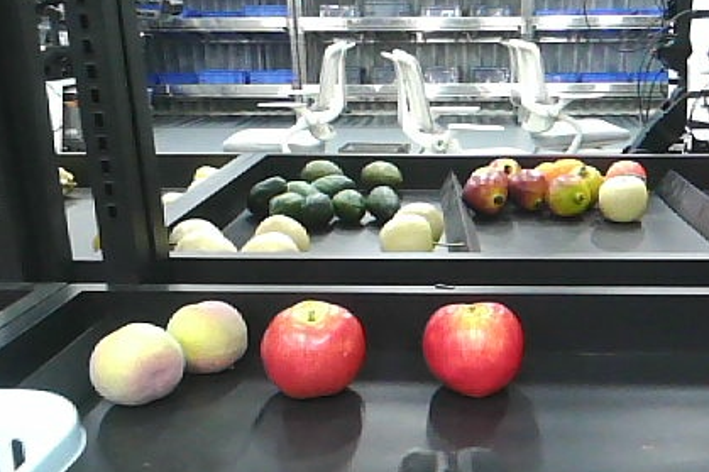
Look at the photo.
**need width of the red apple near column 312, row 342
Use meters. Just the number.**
0.097

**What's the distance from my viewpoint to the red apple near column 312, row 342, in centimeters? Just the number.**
77.5

